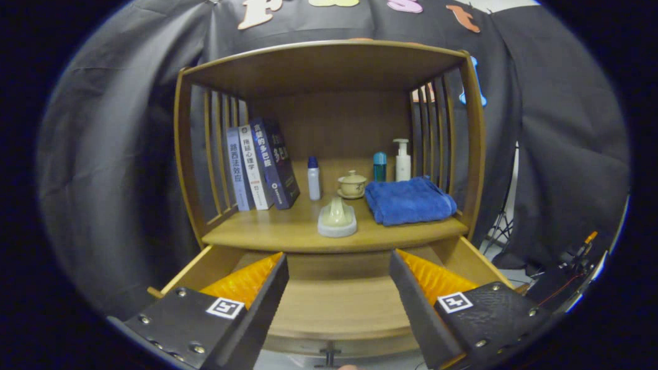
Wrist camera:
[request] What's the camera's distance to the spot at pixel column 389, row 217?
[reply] 37.2 cm
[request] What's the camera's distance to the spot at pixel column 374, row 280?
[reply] 36.8 cm
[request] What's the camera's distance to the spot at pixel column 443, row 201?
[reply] 36.6 cm
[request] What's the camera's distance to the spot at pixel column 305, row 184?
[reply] 66.8 cm
